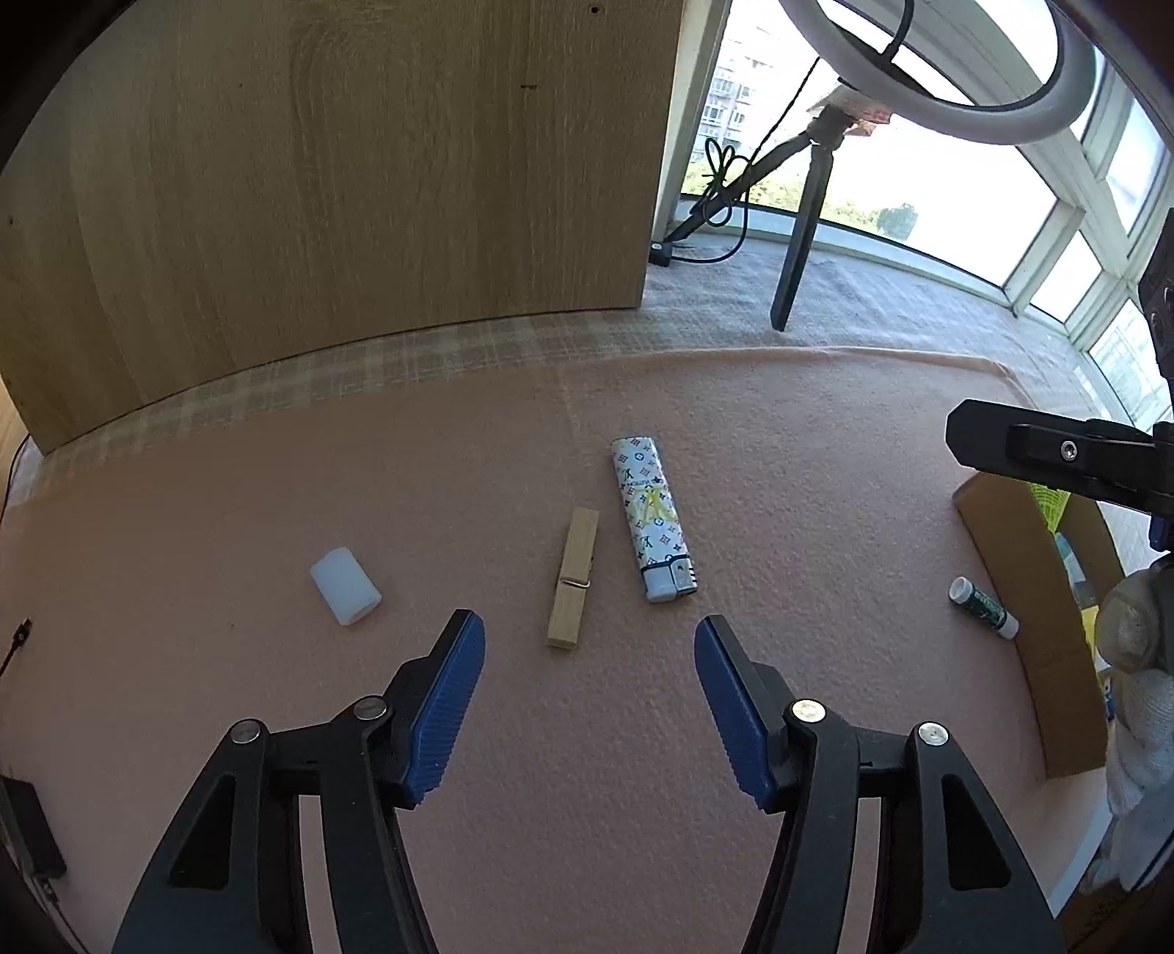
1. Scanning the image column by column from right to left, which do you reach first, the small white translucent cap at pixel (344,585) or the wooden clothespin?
the wooden clothespin
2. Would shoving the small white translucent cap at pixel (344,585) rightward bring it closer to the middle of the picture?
yes
